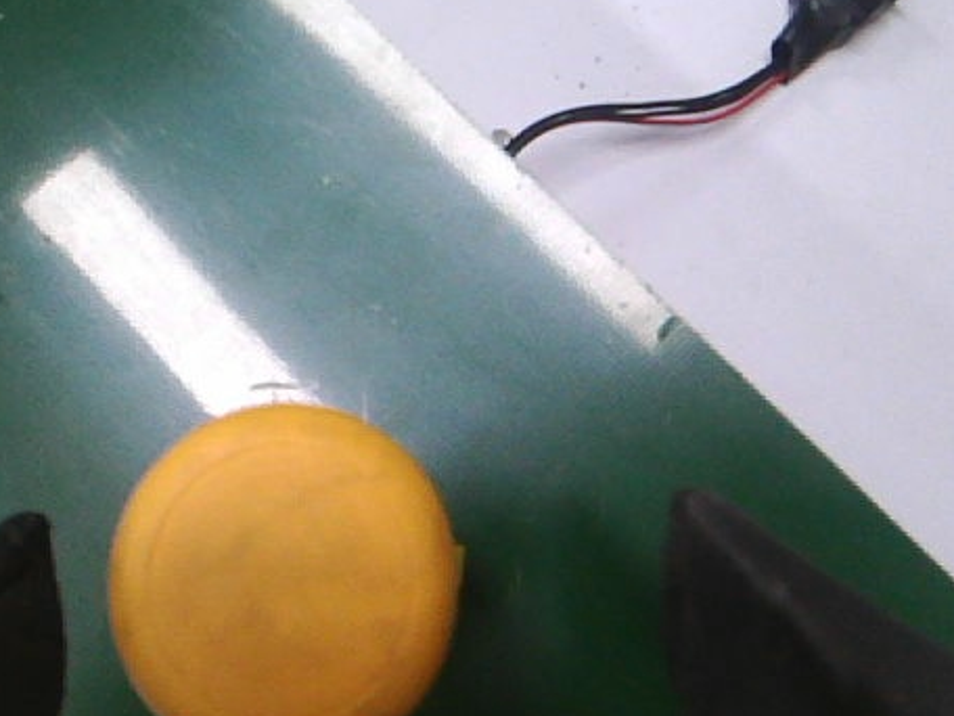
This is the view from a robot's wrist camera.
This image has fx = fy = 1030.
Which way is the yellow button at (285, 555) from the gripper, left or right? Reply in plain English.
Horizontally, the yellow button at (285, 555) is offset from the gripper to the left.
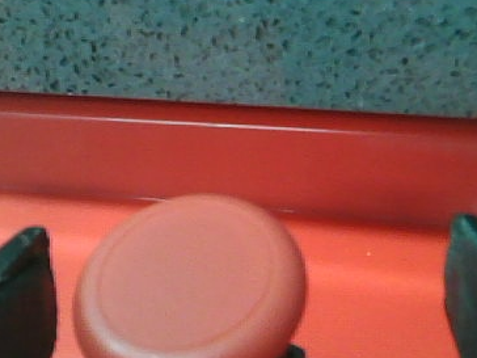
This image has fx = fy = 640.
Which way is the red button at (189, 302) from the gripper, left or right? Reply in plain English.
Horizontally, the red button at (189, 302) is offset from the gripper to the left.
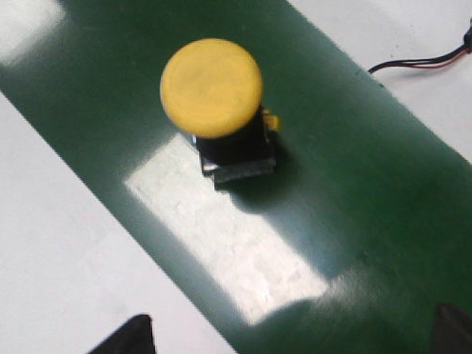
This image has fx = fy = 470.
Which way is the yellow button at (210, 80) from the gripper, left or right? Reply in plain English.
Horizontally, the yellow button at (210, 80) is offset from the gripper to the left.
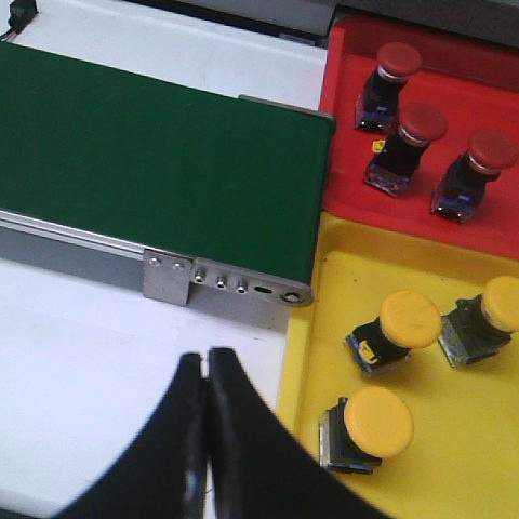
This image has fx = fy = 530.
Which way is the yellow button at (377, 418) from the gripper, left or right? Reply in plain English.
Horizontally, the yellow button at (377, 418) is offset from the gripper to the right.
